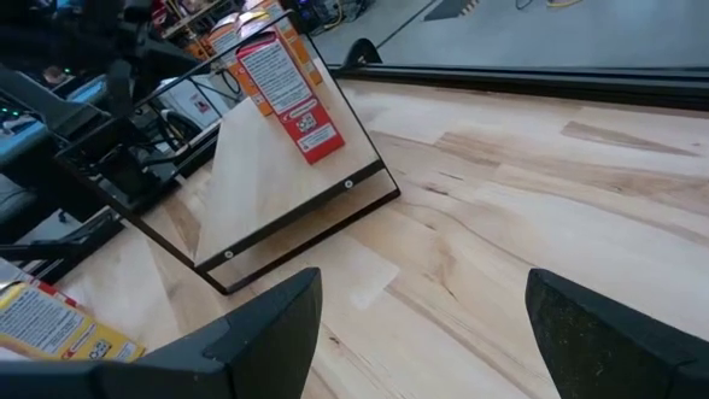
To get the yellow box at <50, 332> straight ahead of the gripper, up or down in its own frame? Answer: down
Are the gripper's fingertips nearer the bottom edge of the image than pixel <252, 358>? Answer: no
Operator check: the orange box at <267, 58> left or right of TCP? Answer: left
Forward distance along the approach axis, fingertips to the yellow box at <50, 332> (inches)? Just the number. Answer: 6.6
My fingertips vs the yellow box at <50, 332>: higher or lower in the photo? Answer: higher
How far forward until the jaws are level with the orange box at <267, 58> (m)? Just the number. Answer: 0.264
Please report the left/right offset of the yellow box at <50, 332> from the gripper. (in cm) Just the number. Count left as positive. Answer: +29.0
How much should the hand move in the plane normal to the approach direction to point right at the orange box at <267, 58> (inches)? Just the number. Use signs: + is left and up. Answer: [+4.6, +2.7]
